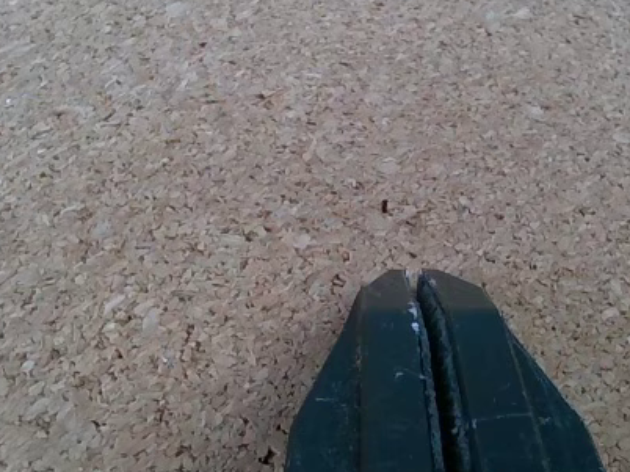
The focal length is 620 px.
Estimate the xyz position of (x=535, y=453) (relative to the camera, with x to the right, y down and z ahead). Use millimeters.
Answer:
(22, 22, 60)

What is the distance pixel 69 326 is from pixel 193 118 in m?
0.05

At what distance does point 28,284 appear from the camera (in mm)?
107

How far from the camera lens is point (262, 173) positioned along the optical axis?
0.401 ft

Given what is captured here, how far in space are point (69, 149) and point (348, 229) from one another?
2.25 inches

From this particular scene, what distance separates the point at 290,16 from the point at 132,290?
3.19 inches

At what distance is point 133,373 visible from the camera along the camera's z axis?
0.322 feet

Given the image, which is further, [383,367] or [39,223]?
[39,223]

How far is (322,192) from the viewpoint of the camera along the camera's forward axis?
120 mm

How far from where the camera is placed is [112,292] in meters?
0.11

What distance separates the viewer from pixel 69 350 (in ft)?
0.33

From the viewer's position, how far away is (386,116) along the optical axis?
0.13 m

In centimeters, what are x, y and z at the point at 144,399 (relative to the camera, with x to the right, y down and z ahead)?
(-2.6, 2.5, 9.6)

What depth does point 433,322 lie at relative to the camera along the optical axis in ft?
0.28

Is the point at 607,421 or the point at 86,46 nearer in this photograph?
the point at 607,421

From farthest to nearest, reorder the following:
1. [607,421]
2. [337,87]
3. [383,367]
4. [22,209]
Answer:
[337,87] → [22,209] → [607,421] → [383,367]

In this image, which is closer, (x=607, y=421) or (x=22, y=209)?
(x=607, y=421)

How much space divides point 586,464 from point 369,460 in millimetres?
22

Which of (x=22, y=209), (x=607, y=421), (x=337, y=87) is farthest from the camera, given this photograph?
(x=337, y=87)

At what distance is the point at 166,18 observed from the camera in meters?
0.15

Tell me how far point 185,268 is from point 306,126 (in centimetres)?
4.1

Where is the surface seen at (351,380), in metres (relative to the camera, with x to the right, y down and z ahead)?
(0.005, 0.018, 0.076)

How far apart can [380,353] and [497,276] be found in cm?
4.2
